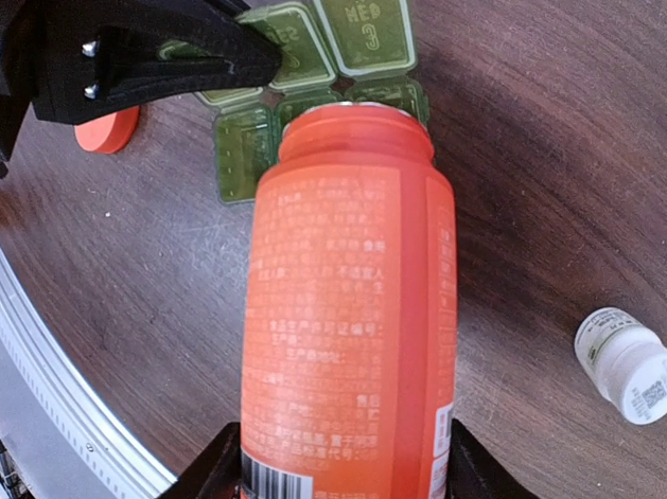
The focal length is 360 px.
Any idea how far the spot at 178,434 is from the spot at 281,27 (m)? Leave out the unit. 0.246
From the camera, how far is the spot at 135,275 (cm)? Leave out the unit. 20.2
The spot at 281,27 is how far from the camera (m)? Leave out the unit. 0.097
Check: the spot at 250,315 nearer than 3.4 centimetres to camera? no
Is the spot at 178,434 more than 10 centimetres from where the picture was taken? yes
